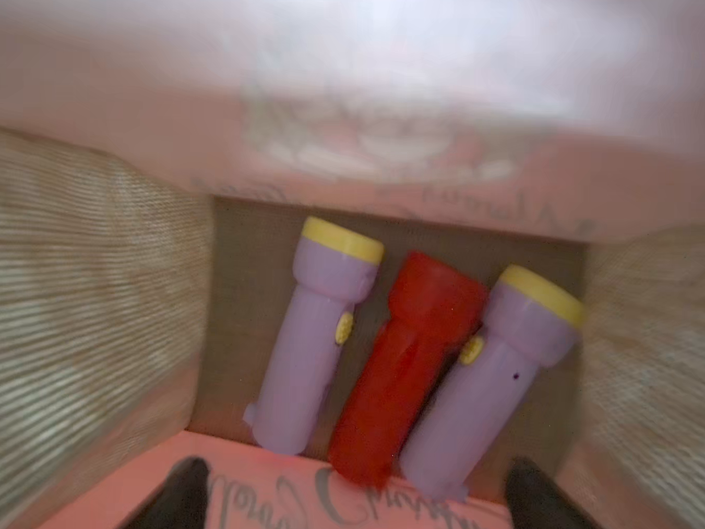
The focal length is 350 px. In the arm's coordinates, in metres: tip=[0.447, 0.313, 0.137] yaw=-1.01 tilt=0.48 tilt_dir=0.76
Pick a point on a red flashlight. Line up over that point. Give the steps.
Red flashlight: at (435, 300)
Spot straight below the gripper: (367, 381)
Error right in the picture ≈ 0.033 m
Error up in the picture ≈ 0.042 m
Picture right, in the arm's axes = (cos(yaw), sin(yaw)) = (cos(-1.01), sin(-1.01)) = (0.532, -0.847)
Picture up, in the arm's axes = (-sin(yaw), cos(yaw)) = (0.847, 0.532)
Move = error right × picture right + error up × picture up = 0.033 × (0.532, -0.847) + 0.042 × (0.847, 0.532) = (0.053, -0.006) m
Goal = tip + move = (0.447, 0.313) + (0.053, -0.006) = (0.500, 0.307) m
Distance to move = √(0.053² + (-0.006)²) = 0.053 m
Lined up before moving (within 0.02 m)? 0.053 ≥ 0.02, so no
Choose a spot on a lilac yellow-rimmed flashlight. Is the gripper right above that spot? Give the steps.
Lilac yellow-rimmed flashlight: at (338, 256)
Spot straight below the gripper: (367, 381)
Error right in the picture ≈ -0.015 m
Error up in the picture ≈ 0.061 m
Picture right, in the arm's axes = (cos(yaw), sin(yaw)) = (cos(-1.01), sin(-1.01)) = (0.532, -0.847)
Picture up, in the arm's axes = (-sin(yaw), cos(yaw)) = (0.847, 0.532)
Move = error right × picture right + error up × picture up = -0.015 × (0.532, -0.847) + 0.061 × (0.847, 0.532) = (0.044, 0.045) m
Goal = tip + move = (0.447, 0.313) + (0.044, 0.045) = (0.491, 0.358) m
Distance to move = √(0.044² + 0.045²) = 0.063 m
Lined up (within 0.02 m)? 0.063 ≥ 0.02, so no
